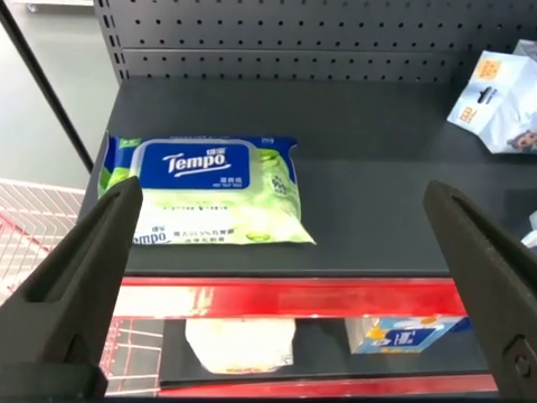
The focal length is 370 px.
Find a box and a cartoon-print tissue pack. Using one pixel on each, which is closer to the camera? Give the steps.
Box: at (378, 335), depth ≈ 58.1 cm
Cartoon-print tissue pack: at (535, 105), depth ≈ 37.2 cm
Comparison: 37.2 < 58.1
Answer: cartoon-print tissue pack
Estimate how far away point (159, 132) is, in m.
0.426
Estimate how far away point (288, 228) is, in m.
0.311
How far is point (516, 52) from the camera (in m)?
0.384
